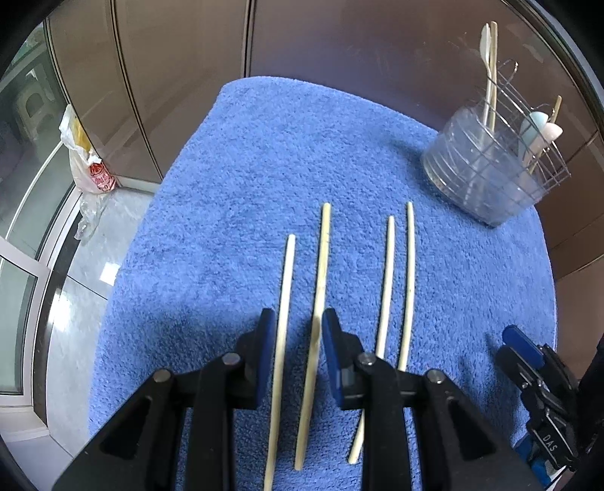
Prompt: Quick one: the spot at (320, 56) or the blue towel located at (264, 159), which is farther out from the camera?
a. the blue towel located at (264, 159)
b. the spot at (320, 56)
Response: b. the spot at (320, 56)

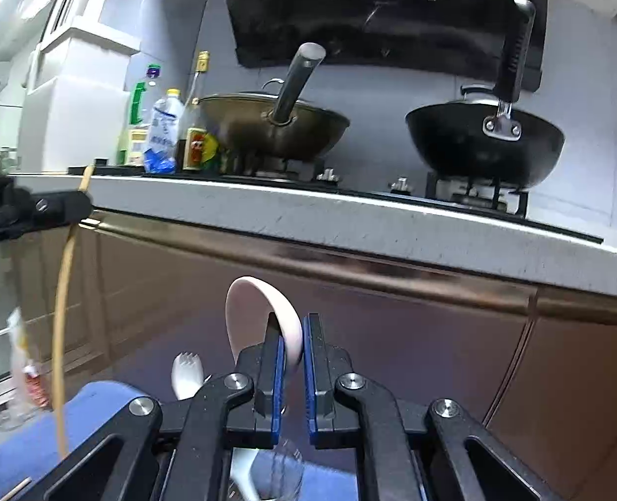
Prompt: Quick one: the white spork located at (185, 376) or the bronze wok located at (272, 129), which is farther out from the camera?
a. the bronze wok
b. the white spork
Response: a. the bronze wok

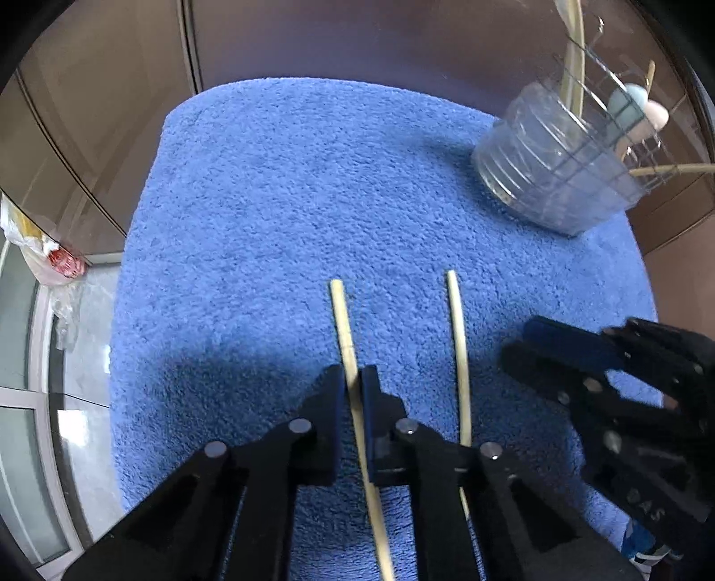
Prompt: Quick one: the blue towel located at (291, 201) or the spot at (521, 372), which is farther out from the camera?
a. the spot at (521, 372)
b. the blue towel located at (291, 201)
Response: b. the blue towel located at (291, 201)

